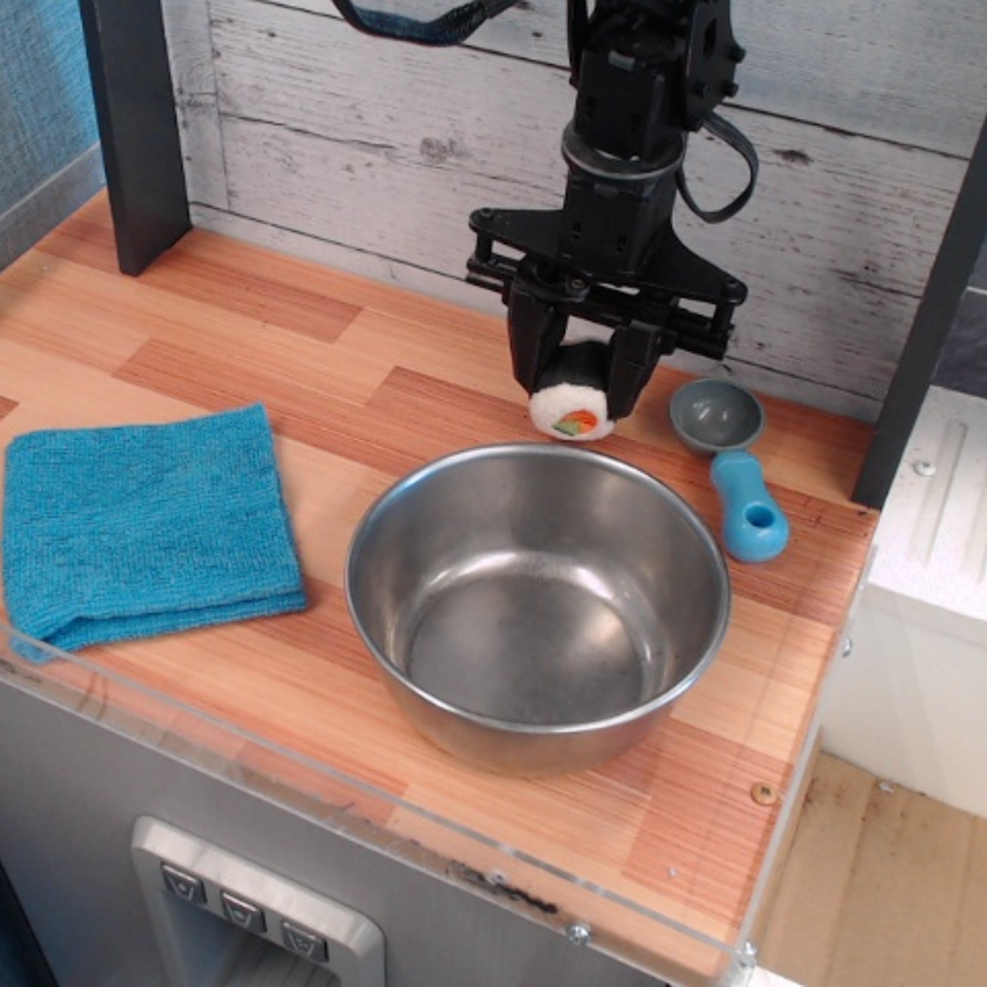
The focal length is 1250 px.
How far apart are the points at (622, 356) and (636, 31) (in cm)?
11.4
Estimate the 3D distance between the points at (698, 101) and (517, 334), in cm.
11.5
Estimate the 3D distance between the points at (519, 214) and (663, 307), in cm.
6.4
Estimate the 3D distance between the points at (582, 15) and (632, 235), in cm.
7.3
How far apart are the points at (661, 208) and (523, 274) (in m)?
0.055
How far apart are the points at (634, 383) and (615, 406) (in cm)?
1.6
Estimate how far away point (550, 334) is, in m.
0.477
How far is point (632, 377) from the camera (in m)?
0.460
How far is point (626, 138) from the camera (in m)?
0.396
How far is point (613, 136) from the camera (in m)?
0.398
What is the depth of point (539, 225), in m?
0.455
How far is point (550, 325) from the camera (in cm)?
47.2
